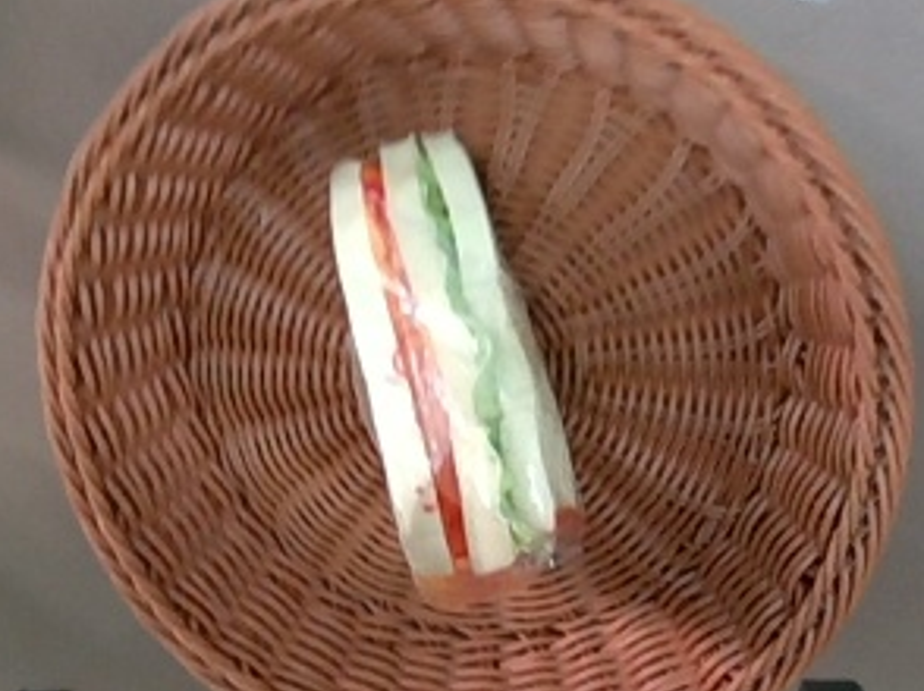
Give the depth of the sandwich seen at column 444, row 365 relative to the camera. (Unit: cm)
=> 36.5 centimetres
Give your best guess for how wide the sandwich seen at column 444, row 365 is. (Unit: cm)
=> 5.3 centimetres
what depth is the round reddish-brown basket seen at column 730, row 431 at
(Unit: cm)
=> 43.4 centimetres
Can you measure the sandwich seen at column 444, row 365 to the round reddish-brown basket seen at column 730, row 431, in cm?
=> 12.3 centimetres
